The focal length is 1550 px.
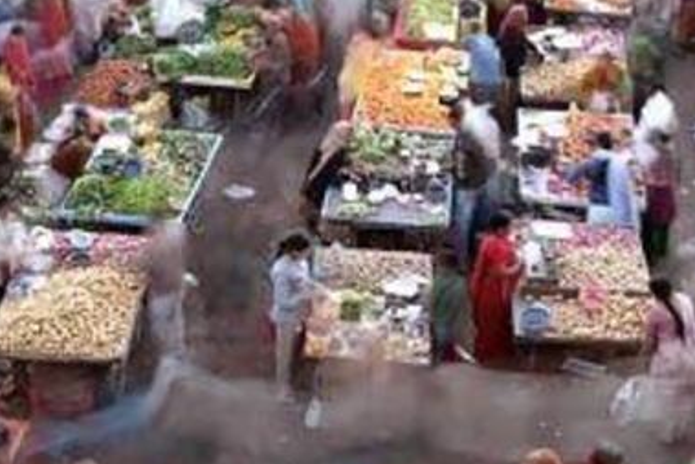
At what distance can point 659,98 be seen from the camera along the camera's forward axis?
15.5 m

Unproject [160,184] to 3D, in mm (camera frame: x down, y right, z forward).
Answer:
(-460, -1804, 14879)

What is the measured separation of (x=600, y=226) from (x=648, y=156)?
3.18 feet

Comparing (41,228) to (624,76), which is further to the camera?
(624,76)

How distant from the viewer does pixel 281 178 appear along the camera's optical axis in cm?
1686

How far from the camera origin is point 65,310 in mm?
13187

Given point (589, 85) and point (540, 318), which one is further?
point (589, 85)

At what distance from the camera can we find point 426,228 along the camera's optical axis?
14.6 meters

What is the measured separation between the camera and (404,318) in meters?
13.5

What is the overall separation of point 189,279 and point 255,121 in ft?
11.8

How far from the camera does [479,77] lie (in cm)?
1670

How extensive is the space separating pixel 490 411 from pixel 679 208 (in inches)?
176

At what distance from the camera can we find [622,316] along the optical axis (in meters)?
13.6

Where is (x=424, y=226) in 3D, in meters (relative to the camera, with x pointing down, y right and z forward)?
(-0.05, 0.72, 14.61)

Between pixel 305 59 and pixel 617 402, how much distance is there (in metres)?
6.07

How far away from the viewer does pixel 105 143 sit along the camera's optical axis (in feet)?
50.9

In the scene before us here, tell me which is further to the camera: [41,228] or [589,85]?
[589,85]

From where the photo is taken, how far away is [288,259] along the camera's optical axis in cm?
1283

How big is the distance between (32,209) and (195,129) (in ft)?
9.33

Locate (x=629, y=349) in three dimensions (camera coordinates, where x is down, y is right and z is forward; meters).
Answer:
(1.01, 2.43, 13.50)

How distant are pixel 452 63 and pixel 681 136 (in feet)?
9.48
